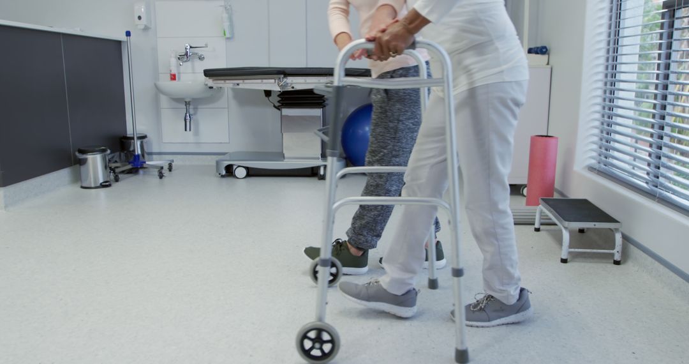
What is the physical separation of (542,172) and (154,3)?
11.2ft

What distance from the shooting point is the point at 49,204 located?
135 inches

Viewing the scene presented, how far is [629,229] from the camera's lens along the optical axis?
2.40 metres

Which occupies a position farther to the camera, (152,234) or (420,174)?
(152,234)

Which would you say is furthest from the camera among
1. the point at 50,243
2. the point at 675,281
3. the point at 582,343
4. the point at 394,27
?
the point at 50,243

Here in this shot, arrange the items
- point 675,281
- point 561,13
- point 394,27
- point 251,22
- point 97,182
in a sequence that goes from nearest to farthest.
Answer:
point 394,27 → point 675,281 → point 561,13 → point 97,182 → point 251,22

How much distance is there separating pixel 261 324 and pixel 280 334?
99 millimetres

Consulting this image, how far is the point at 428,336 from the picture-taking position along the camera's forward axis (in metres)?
1.69

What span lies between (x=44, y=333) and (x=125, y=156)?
10.5 feet

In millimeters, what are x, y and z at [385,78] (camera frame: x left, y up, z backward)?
(-139, 355, -1969)

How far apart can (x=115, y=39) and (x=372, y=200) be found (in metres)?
3.91

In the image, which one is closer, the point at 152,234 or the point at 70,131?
the point at 152,234

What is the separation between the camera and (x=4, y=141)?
10.8 feet

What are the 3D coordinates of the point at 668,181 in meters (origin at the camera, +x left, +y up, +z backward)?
(-1.30, 0.00, -2.31)

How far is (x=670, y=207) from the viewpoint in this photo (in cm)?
216

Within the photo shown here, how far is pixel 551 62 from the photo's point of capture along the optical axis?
11.3ft

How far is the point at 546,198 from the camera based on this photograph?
9.03ft

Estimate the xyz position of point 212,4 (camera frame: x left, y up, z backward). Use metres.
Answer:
(1.07, 1.44, -4.66)

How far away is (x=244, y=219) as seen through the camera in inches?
121

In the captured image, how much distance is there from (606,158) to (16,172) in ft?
10.8

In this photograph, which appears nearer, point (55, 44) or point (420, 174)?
point (420, 174)

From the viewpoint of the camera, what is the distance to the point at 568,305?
6.31ft

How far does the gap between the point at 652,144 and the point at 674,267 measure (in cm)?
66
